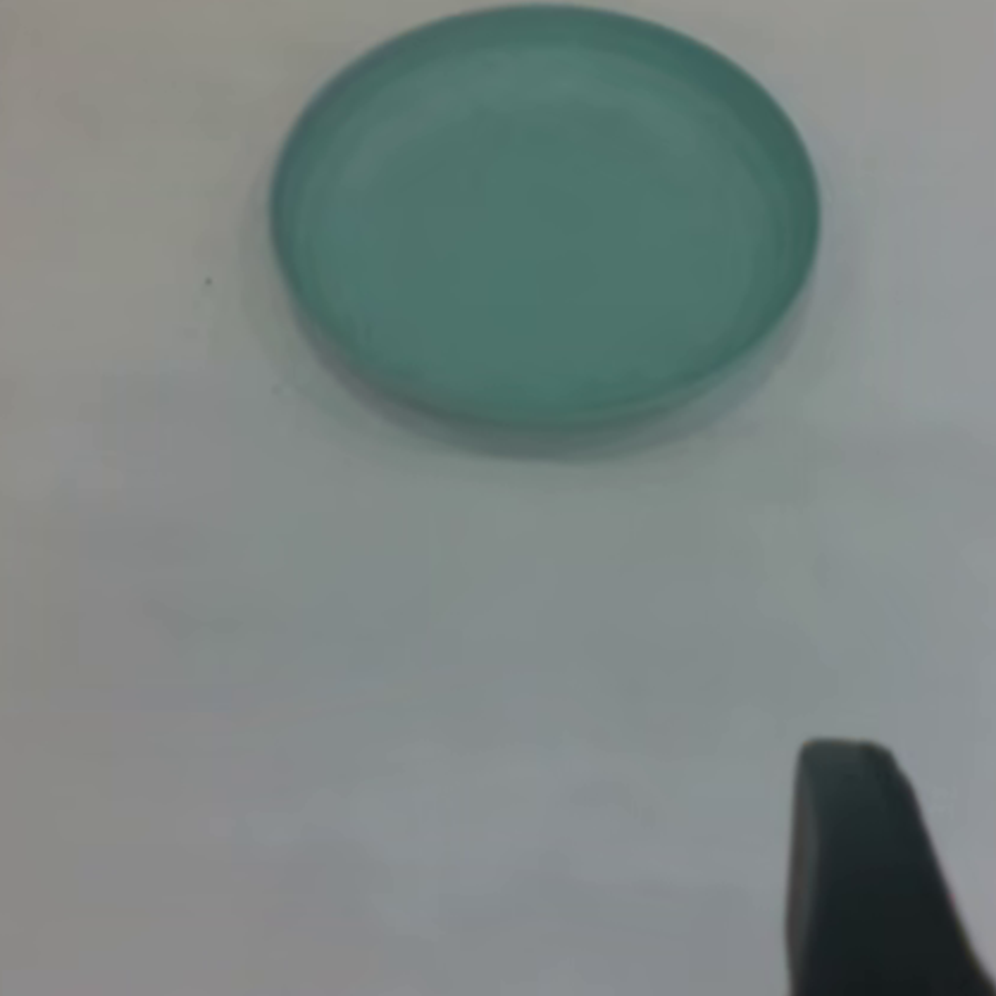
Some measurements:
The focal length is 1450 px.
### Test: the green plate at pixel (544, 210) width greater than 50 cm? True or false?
false

